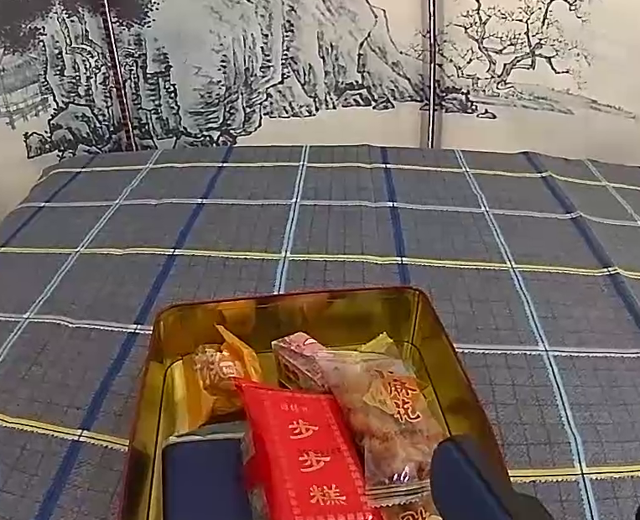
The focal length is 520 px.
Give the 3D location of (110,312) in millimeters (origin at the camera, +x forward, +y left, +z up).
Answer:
(393, 169, -42)

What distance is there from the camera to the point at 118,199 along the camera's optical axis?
0.579 meters

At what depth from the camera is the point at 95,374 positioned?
33.2 cm

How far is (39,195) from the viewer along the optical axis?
60.4 cm

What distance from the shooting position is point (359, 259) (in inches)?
18.13

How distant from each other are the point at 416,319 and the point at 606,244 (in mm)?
291

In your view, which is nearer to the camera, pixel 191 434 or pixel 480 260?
pixel 191 434

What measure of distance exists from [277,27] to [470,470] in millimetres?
745

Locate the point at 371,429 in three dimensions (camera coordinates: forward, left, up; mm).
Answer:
(243, -27, -82)

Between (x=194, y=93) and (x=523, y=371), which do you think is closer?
(x=523, y=371)

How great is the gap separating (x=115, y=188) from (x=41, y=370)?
328 millimetres

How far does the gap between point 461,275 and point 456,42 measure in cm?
47.2

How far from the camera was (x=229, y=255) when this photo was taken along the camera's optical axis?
0.466 meters

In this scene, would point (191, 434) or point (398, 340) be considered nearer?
point (191, 434)

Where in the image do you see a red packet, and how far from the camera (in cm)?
[314, 484], 21.7 cm

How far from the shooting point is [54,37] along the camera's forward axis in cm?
69.2

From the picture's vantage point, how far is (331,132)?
2.685ft

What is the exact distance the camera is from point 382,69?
0.767 m

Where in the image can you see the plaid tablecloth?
(512, 257)
